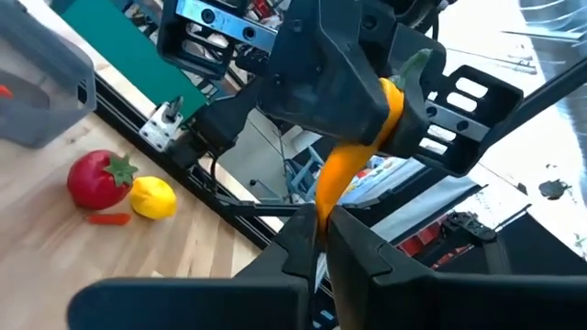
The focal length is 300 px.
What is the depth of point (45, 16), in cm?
51.8
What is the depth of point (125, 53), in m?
1.269
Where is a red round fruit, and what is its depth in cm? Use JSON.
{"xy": [101, 172], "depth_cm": 33.6}
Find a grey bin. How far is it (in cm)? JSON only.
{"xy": [46, 67], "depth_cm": 42.4}
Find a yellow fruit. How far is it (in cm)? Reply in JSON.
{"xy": [153, 200], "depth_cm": 41.0}
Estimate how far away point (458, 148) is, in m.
0.178
